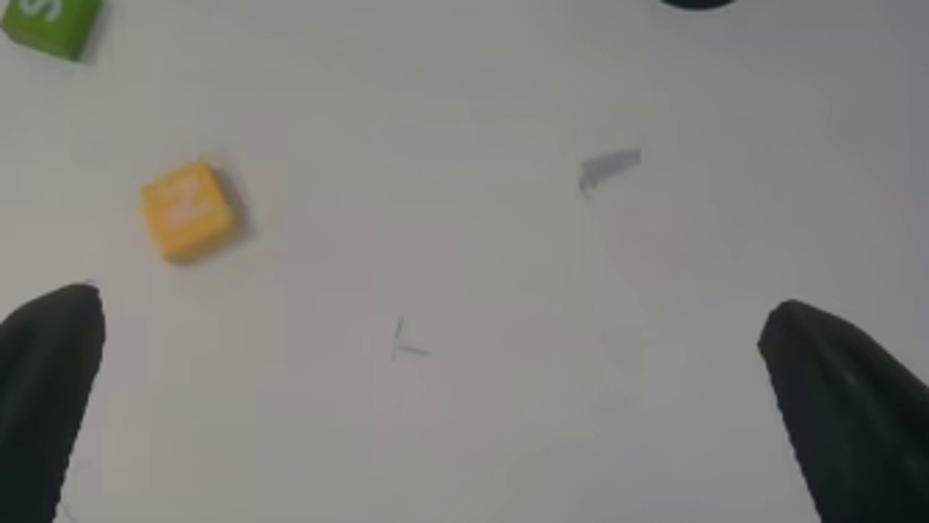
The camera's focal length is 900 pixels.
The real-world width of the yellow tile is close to 0.03 metres.
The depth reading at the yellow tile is 0.35 metres.
